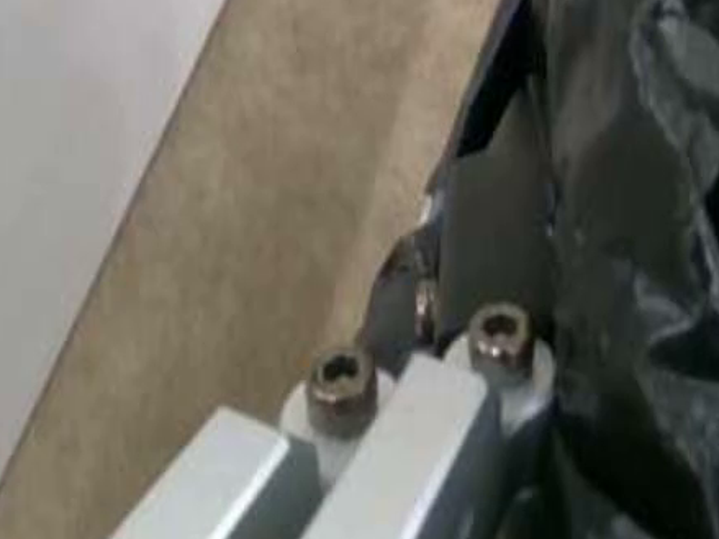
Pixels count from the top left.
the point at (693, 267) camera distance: 0.082 m
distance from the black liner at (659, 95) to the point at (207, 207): 0.472 m
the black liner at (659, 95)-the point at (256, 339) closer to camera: the black liner at (659, 95)
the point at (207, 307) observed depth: 0.520 m
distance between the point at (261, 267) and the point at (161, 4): 0.135 m
